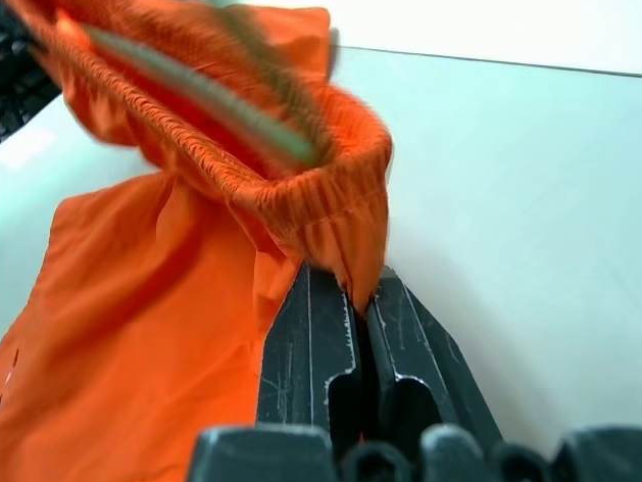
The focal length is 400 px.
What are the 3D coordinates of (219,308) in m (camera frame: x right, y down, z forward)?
(-0.049, 0.033, 0.196)

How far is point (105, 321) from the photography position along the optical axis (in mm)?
210

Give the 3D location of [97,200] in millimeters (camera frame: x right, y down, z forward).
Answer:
(-151, -27, 269)

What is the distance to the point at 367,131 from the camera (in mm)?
71

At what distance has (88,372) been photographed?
0.198 meters

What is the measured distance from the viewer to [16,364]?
205mm

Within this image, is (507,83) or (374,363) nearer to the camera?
(374,363)

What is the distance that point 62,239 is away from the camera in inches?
10.26

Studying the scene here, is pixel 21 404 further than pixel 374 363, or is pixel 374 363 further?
pixel 21 404

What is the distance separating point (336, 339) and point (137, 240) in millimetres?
211

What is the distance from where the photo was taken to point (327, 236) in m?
0.068

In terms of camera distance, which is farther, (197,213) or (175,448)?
(197,213)

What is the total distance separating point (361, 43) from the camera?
0.356 meters

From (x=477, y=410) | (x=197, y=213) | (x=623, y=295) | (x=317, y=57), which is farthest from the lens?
(x=317, y=57)

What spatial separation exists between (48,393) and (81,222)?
0.379 ft

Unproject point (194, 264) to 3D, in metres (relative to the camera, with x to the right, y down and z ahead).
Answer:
(-0.069, 0.013, 0.221)

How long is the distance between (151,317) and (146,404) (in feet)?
0.158

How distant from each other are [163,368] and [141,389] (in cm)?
1.3

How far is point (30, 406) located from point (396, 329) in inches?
8.15

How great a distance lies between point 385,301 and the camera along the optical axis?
6.7 centimetres

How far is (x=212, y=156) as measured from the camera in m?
0.077

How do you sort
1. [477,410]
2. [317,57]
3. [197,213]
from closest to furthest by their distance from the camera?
1. [477,410]
2. [197,213]
3. [317,57]
